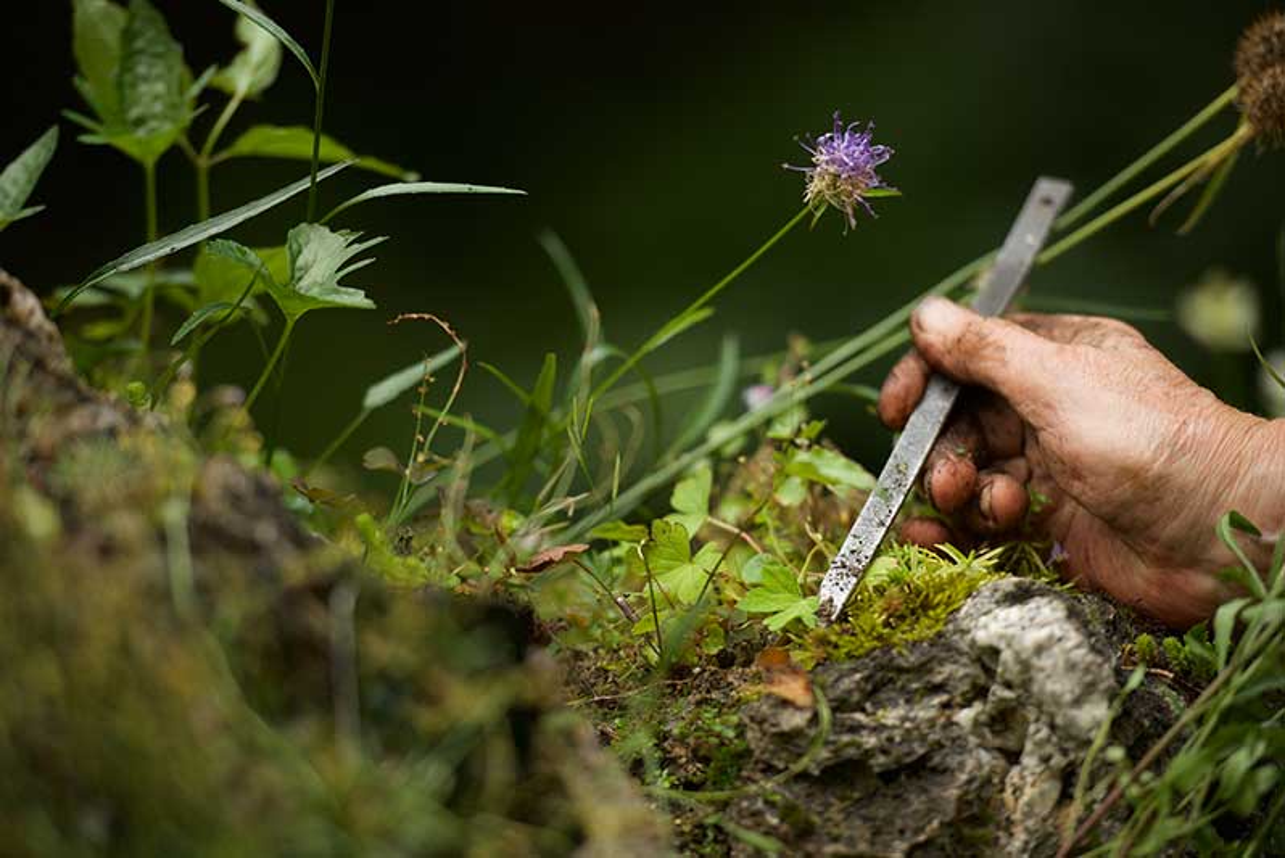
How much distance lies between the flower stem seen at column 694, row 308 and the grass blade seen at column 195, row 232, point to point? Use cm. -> 18.8 cm
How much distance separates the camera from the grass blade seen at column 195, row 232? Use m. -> 0.591 m
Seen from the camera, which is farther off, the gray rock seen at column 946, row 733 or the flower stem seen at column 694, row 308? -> The flower stem
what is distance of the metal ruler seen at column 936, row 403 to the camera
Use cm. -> 69.1 cm
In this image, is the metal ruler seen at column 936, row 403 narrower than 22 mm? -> Yep
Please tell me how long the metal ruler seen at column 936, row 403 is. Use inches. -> 7.3 in
